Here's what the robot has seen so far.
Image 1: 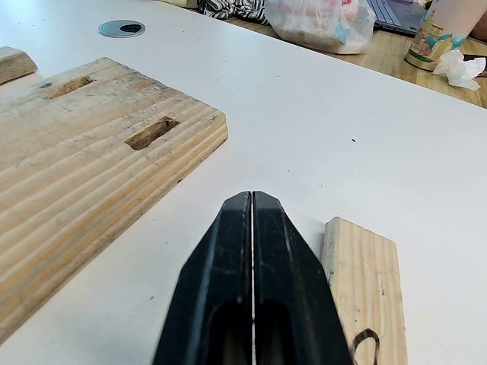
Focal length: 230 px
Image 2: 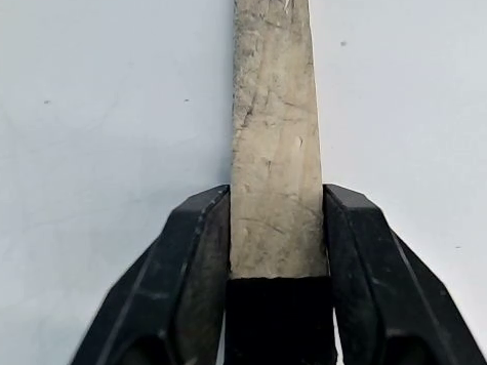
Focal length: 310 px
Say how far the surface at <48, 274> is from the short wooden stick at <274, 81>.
9.7 centimetres
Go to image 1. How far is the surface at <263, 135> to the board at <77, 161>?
14.0 centimetres
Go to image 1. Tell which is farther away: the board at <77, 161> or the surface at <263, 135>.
The surface at <263, 135>
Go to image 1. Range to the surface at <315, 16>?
35.2 centimetres
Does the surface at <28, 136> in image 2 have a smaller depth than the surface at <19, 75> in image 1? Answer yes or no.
Yes
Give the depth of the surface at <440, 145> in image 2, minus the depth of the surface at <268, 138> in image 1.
-10.4 centimetres
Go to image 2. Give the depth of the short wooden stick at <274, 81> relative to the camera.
10.3 centimetres
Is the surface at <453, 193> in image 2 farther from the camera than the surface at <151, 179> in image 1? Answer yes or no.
No
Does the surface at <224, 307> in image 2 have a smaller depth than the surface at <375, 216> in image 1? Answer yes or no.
Yes
